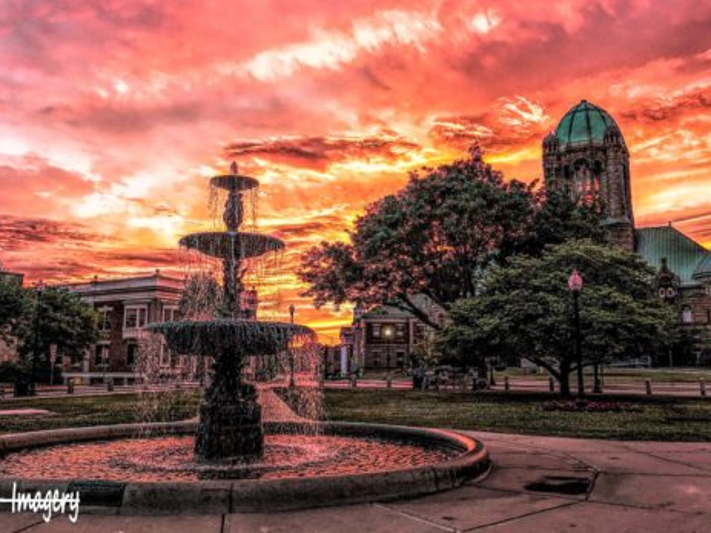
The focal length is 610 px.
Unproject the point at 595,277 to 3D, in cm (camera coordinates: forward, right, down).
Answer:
(2797, 1099, 49)

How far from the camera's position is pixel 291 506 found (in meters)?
6.38

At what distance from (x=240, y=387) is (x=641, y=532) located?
6.44 meters

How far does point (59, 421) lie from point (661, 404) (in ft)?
68.7

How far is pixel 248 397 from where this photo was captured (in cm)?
1023

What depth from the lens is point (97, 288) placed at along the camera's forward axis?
219 feet

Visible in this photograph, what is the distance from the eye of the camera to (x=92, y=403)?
2693cm

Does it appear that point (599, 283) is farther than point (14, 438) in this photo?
Yes

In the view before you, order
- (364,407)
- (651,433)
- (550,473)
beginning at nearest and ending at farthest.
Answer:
(550,473) < (651,433) < (364,407)

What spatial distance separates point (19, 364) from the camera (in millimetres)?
43558

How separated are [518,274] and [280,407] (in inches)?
487

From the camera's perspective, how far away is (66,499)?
628 cm

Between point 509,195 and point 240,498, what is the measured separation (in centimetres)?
2935

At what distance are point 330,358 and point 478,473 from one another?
65107 mm

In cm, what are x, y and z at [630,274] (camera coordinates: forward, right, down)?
(2807, 1265, 35)

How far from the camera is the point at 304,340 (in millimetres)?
11011

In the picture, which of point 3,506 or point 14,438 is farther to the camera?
point 14,438

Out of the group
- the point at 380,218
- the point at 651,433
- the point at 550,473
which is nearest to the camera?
the point at 550,473

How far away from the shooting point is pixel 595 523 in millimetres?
6096

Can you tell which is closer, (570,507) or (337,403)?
(570,507)

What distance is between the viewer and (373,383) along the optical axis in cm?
4756

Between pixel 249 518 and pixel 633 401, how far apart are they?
2274 cm

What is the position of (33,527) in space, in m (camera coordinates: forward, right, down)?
(5.79, -3.03, 2.45)
